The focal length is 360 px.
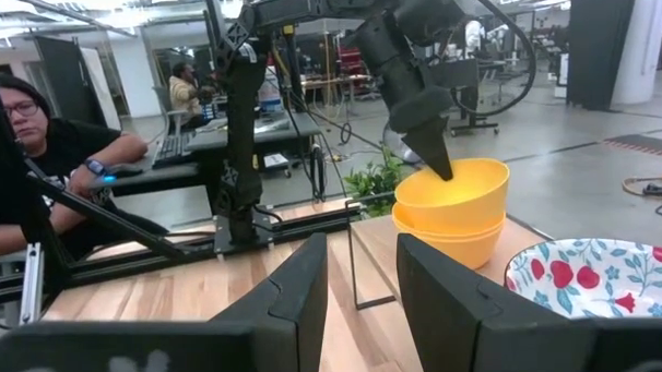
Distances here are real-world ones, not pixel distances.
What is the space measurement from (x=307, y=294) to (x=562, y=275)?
0.849 ft

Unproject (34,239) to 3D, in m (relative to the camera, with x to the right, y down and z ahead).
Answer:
(-0.545, 0.098, 0.640)

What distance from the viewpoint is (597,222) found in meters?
2.416

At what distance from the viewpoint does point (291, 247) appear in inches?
29.70

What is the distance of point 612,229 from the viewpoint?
2314 mm

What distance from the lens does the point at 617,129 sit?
420.1cm

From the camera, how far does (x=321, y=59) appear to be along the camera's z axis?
14.818 ft

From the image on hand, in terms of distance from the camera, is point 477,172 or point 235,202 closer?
point 477,172

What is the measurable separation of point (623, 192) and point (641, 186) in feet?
0.622

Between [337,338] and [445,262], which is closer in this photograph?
[445,262]

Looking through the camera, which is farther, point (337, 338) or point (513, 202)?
point (513, 202)

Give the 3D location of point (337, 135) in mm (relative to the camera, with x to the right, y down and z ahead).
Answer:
(74, -628, 4431)

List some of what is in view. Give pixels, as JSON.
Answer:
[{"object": "person", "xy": [43, 172]}]

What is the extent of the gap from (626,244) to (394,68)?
0.275m

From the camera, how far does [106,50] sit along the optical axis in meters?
4.096

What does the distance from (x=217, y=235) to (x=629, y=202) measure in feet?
10.148

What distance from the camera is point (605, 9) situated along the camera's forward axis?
14.680 ft

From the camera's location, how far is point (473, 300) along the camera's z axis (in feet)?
0.215
